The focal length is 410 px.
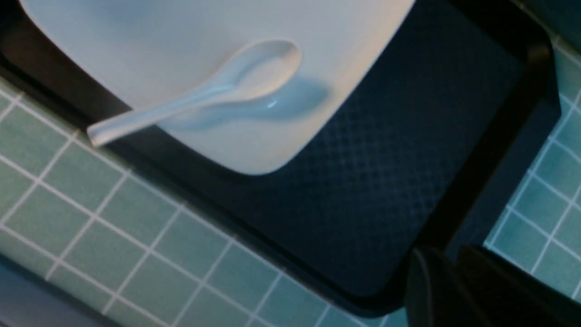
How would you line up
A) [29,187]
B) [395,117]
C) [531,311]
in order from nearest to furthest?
[531,311] → [29,187] → [395,117]

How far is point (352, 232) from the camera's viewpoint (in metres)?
0.34

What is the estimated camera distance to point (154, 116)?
0.974 feet

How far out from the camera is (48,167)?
0.31 m

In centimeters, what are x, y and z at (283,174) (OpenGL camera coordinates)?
(-0.6, -0.9, -33.3)

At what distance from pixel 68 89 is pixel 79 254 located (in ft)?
0.40

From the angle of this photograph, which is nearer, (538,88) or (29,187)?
(29,187)

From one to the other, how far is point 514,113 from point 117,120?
1.044ft

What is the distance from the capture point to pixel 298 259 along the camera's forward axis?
1.073ft

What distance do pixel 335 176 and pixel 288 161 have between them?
0.05 metres

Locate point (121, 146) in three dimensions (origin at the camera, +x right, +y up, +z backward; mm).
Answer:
(-126, 13, -313)

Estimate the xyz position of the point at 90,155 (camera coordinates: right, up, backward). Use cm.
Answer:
(-14.9, 0.6, -31.4)

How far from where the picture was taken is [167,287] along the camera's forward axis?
0.31 metres

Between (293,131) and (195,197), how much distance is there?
0.09 m

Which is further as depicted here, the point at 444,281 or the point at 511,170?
the point at 511,170

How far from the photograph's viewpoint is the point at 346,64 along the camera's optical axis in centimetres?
33.4

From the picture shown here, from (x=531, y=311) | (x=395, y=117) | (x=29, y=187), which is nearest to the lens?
(x=531, y=311)

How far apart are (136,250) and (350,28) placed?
0.24 meters

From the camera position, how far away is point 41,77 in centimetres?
31.0

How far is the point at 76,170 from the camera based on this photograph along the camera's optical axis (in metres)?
0.31

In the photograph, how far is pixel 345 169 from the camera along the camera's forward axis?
0.34 m

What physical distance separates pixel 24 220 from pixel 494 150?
367 millimetres

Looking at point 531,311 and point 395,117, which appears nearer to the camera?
point 531,311
